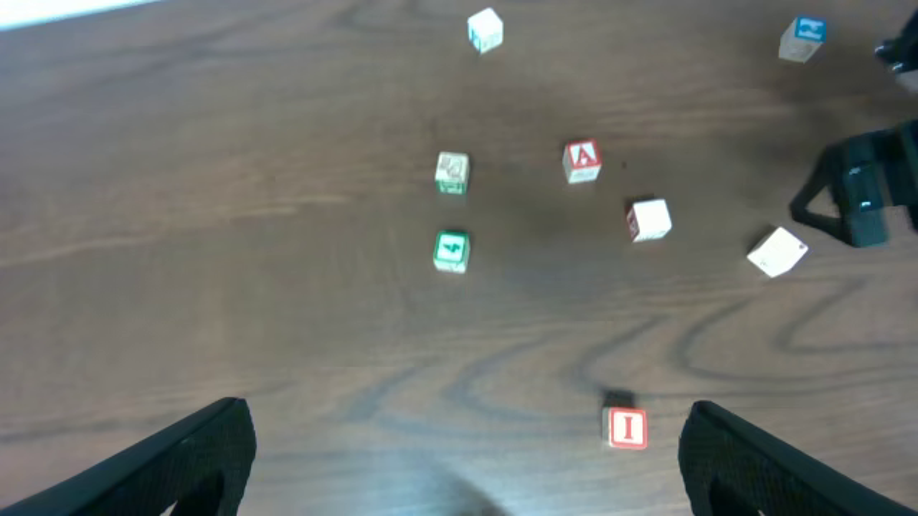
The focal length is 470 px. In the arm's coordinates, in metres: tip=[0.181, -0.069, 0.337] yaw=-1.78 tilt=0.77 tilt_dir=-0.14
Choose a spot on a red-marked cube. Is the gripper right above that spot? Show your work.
Red-marked cube: pixel (623, 420)
Where the gripper would land: (484, 413)
Error right in the picture ≈ 0.117 m
Error up in the picture ≈ -0.006 m
Picture right, in the arm's axes = (cos(yaw), sin(yaw)) = (cos(-1.78), sin(-1.78)) = (-0.208, -0.978)
Picture up, in the arm's axes = (-sin(yaw), cos(yaw)) = (0.978, -0.208)
Move = error right × picture right + error up × picture up = 0.117 × (-0.208, -0.978) + (-0.006) × (0.978, -0.208) = (-0.030, -0.113) m
Target = tip + move = (0.181, -0.069) + (-0.030, -0.113) = (0.151, -0.182) m
Length of the move = √((-0.030)² + (-0.113)²) = 0.117 m
Lined up (within 0.02 m)? 0.117 ≥ 0.02, so no
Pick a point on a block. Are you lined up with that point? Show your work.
Block: pixel (779, 251)
Where the gripper would land: (484, 413)
Error right in the picture ≈ 0.271 m
Error up in the picture ≈ 0.141 m
Picture right, in the arm's axes = (cos(yaw), sin(yaw)) = (cos(-1.78), sin(-1.78)) = (-0.208, -0.978)
Picture up, in the arm's axes = (-sin(yaw), cos(yaw)) = (0.978, -0.208)
Move = error right × picture right + error up × picture up = 0.271 × (-0.208, -0.978) + 0.141 × (0.978, -0.208) = (0.082, -0.294) m
Target = tip + move = (0.181, -0.069) + (0.082, -0.294) = (0.263, -0.363) m
Length of the move = √(0.082² + (-0.294)²) = 0.305 m
Lined up (within 0.02 m)? 0.305 ≥ 0.02, so no
